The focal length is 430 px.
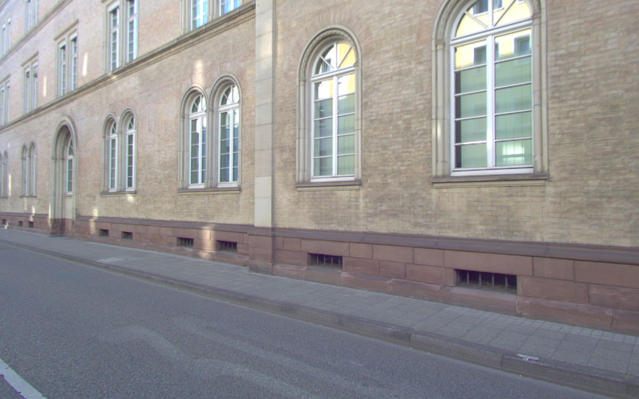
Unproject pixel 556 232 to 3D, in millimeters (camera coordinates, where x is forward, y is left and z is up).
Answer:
(5542, -2950, -400)

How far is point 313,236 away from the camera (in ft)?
26.2

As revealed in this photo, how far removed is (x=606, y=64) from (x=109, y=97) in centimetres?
1472

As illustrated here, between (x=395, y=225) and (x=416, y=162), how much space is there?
1.04 metres

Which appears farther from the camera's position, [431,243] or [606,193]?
[431,243]

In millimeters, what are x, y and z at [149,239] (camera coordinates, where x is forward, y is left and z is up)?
(12692, 5119, -1164)

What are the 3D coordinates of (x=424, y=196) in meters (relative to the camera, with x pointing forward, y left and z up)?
(6.69, -1.60, 0.04)

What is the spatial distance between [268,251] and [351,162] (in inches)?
95.2

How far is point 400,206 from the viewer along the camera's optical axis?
6.95 m

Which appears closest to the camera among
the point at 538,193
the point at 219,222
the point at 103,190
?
the point at 538,193

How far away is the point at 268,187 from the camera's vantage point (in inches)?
348

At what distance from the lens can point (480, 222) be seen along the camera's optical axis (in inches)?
241

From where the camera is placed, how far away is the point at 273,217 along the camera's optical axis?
8.77 m

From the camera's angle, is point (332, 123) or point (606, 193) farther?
point (332, 123)

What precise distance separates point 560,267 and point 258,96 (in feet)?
20.7

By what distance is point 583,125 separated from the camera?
535 cm

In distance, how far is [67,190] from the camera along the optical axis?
62.3 feet

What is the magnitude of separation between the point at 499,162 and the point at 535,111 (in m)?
0.80

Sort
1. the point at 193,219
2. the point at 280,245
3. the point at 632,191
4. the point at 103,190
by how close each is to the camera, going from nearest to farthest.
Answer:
1. the point at 632,191
2. the point at 280,245
3. the point at 193,219
4. the point at 103,190

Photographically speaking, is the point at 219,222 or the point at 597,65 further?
the point at 219,222

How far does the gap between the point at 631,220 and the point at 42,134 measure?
22742 mm

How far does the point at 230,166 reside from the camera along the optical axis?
1061 centimetres

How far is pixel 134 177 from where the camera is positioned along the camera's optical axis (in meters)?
14.1
